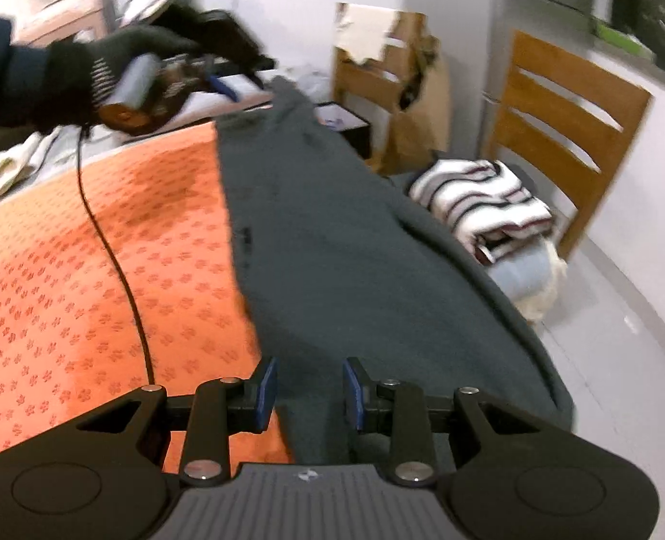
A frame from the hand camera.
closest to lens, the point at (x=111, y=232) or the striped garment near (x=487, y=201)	The point at (x=111, y=232).
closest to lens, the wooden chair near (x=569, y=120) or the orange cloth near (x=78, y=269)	The orange cloth.
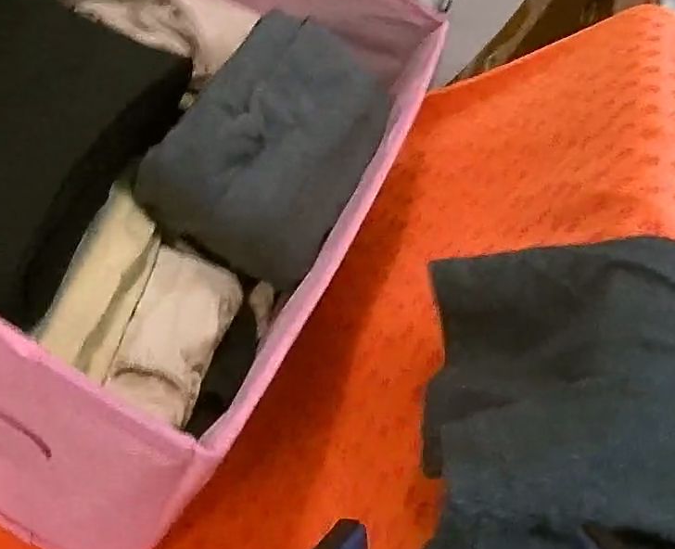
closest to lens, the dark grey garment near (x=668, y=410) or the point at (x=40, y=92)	The dark grey garment near (x=668, y=410).
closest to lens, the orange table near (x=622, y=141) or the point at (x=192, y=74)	The orange table near (x=622, y=141).
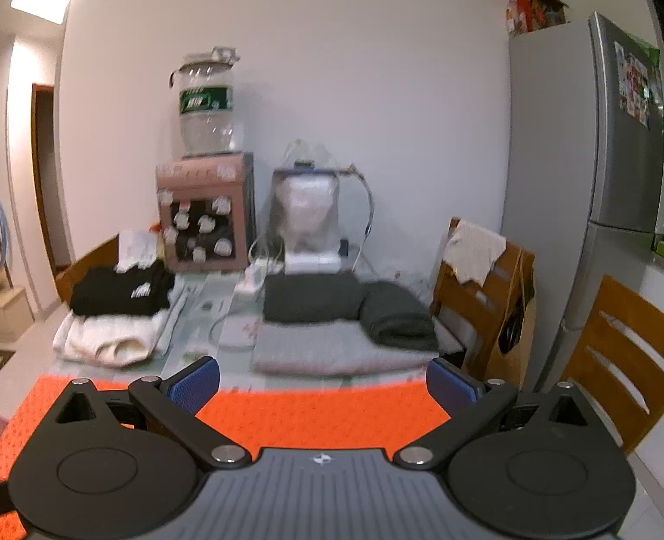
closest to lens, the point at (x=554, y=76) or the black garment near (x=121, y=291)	The black garment near (x=121, y=291).
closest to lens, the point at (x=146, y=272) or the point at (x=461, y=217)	The point at (x=146, y=272).
